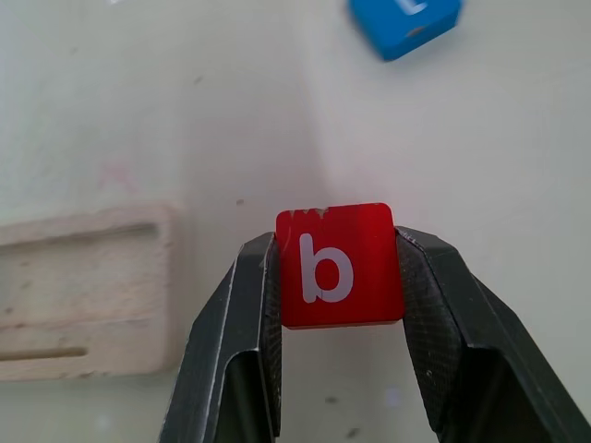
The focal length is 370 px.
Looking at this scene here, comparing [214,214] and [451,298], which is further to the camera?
[214,214]

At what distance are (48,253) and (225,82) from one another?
0.320 feet

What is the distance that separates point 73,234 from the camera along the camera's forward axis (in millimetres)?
140

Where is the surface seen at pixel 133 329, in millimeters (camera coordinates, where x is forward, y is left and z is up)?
(127, 55, -38)

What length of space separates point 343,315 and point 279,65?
10.3 centimetres

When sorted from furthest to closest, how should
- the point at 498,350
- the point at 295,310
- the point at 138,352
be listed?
the point at 138,352 → the point at 295,310 → the point at 498,350

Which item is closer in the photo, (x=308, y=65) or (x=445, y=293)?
(x=445, y=293)

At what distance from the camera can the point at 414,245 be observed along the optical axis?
0.267ft

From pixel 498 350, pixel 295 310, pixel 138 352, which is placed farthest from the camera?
pixel 138 352

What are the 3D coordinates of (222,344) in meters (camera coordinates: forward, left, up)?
(0.061, 0.012, -0.021)

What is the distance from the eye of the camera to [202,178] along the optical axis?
137 millimetres

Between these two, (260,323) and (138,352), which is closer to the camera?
(260,323)

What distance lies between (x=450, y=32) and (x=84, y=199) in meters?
0.153

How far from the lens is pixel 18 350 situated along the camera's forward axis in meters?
0.136

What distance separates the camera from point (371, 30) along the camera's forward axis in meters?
0.134

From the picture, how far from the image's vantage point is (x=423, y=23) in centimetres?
12.8

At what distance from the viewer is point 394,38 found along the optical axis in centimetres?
12.9

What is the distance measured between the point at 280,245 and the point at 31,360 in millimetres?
110

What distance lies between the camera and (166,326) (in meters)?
0.124

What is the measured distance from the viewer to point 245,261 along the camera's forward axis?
0.080 metres

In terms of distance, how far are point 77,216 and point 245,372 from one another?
0.115 metres

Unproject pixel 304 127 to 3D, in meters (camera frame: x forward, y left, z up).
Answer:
(0.135, -0.005, 0.034)
